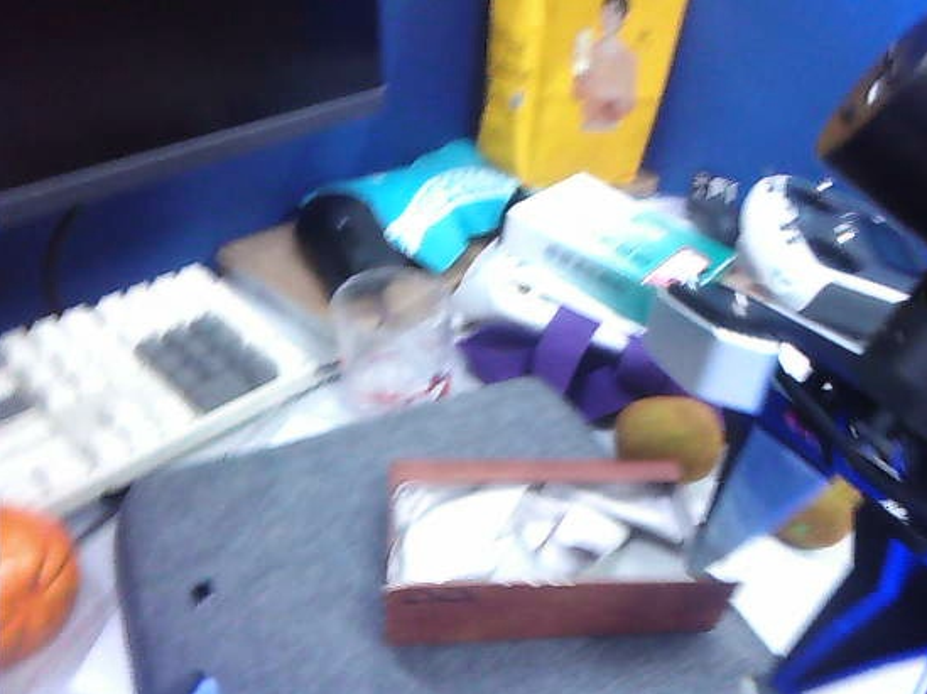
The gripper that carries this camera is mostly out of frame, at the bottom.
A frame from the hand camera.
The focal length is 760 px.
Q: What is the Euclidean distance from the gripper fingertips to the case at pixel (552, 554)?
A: 31.1 cm.
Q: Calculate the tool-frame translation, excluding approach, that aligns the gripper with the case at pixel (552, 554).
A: Right by 0.9 cm, down by 19.6 cm.
